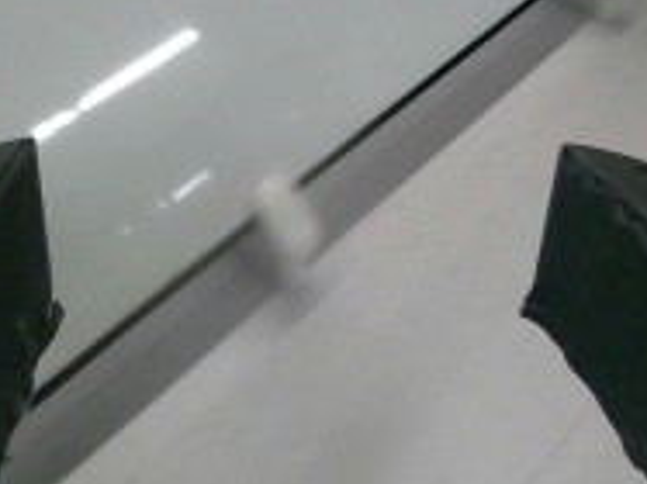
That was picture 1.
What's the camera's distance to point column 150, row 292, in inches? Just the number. 6.8
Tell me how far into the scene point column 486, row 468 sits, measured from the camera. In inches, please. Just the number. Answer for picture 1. 7.3
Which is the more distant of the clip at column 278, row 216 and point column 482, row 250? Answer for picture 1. point column 482, row 250
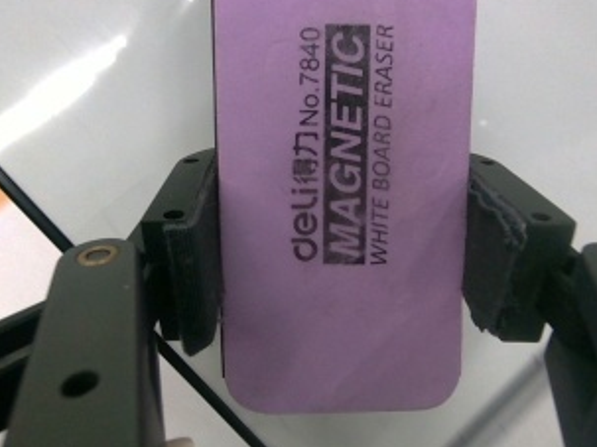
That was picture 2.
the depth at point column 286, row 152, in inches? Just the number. 3.9
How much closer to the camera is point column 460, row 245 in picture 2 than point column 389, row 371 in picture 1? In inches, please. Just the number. 3.8
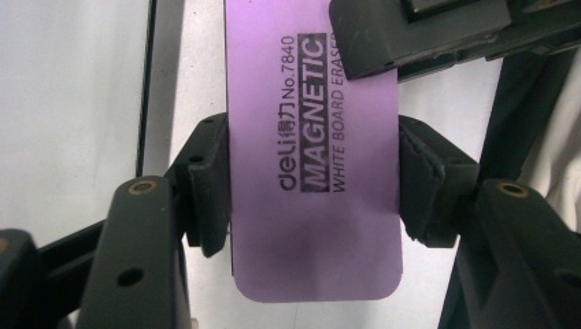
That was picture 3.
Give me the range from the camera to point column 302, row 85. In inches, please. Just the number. 3.8
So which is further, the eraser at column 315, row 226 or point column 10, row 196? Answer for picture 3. point column 10, row 196
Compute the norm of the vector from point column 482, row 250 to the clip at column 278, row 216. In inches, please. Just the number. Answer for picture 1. 2.7
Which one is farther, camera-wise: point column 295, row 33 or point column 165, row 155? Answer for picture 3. point column 165, row 155
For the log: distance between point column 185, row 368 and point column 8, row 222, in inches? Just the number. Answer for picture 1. 4.3
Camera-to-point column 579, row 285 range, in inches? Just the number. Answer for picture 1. 4.0
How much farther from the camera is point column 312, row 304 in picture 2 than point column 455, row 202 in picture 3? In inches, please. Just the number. 0.8
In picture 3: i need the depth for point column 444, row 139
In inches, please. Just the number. 3.6
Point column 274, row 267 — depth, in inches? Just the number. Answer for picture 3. 3.9
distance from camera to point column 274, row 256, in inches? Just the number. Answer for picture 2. 4.0
